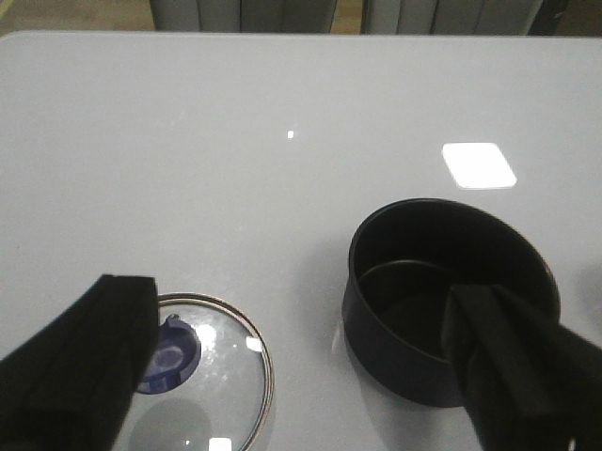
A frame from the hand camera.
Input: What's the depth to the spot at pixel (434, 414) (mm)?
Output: 381 mm
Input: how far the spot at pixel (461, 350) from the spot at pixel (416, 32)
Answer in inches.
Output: 53.5 in
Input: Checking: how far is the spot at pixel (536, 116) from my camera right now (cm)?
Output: 71.6 cm
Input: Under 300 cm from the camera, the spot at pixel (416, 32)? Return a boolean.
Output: True
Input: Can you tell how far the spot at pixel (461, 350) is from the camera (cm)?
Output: 9.3 cm
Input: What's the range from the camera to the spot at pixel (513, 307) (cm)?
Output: 9.0 cm
